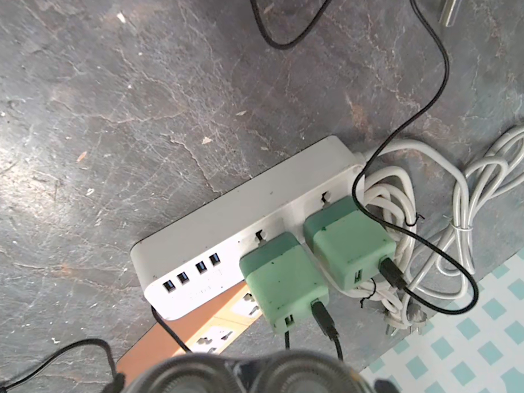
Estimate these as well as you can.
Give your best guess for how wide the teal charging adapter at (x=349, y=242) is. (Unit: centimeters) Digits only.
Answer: 4.2
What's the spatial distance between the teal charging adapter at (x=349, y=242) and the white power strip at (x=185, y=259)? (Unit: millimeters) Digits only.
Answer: 100
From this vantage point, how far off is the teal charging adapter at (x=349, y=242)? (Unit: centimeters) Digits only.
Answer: 23.5
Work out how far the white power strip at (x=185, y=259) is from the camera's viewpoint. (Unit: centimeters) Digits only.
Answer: 22.7
